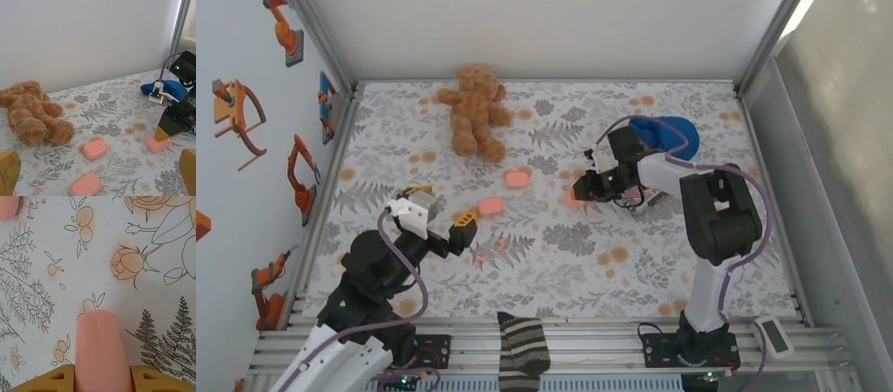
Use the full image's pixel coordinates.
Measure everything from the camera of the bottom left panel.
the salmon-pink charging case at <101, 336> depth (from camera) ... 87 millimeters
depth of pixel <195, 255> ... 91 millimeters
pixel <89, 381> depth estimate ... 75 millimeters
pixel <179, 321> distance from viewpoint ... 98 millimeters
